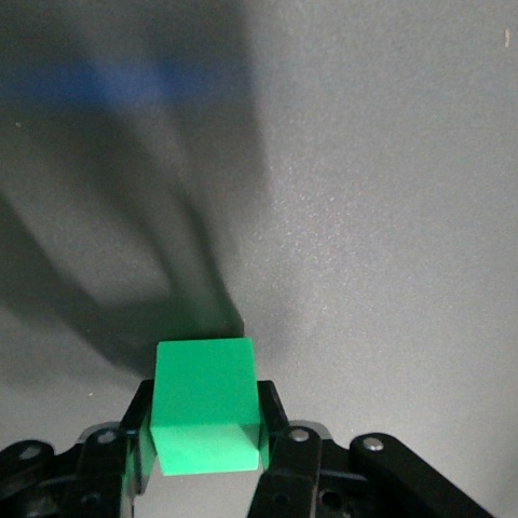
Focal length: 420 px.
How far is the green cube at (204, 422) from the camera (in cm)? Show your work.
Actual size ≈ 4.6 cm
Opposite edges: (201, 340), (207, 473)
Size in the image = √((207 - 201)² + (473 - 340)²) = 133 px
Distance from the camera = focal length × actual size / size in the image = 420 × 4.6 / 133 = 14.5 cm
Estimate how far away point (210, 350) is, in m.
0.15
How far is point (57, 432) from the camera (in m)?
0.18
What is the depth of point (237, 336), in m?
0.16
